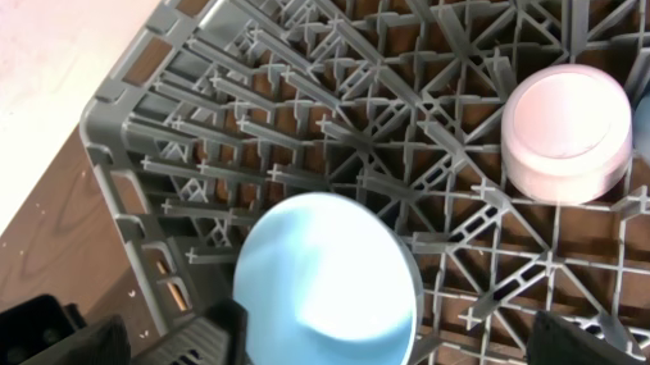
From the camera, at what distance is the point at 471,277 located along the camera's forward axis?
0.30 m

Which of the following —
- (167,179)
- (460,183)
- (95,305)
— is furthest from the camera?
(95,305)

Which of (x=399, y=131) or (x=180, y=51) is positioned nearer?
(x=399, y=131)

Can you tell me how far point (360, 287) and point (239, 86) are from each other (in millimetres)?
240

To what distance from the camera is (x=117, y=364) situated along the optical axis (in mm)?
85

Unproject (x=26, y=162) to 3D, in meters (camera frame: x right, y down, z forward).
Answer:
(-0.444, -0.030, 0.623)

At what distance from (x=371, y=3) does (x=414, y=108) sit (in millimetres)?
111

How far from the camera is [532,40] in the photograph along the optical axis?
0.30 m

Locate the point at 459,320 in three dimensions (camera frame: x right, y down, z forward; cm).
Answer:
(10.2, 10.4, 30.8)

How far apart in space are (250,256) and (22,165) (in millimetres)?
558

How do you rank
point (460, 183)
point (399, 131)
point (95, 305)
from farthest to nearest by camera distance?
point (95, 305)
point (399, 131)
point (460, 183)

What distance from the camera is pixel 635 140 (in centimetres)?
24.8

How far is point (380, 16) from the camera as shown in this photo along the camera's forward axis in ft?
1.17

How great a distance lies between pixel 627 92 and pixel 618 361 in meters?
0.25

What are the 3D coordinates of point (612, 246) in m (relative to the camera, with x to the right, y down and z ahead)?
(0.189, 0.042, 0.267)

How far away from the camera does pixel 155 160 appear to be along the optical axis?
0.42m

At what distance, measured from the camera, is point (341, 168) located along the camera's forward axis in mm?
364

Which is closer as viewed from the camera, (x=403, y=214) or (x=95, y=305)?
(x=403, y=214)

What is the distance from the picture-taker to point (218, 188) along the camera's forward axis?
45.0cm

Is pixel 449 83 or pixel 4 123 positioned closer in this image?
pixel 449 83

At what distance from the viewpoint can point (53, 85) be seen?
1.830 feet

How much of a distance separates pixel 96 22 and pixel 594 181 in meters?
0.57

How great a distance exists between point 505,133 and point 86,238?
564 mm
